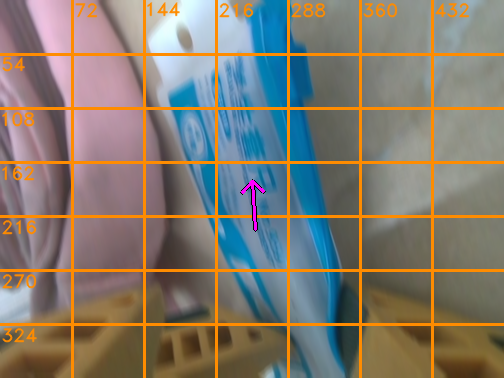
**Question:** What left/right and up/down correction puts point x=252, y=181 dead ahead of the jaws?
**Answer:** Left: 0.0 cm, up: 3.2 cm

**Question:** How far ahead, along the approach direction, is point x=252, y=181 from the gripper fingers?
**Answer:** 1.5 cm

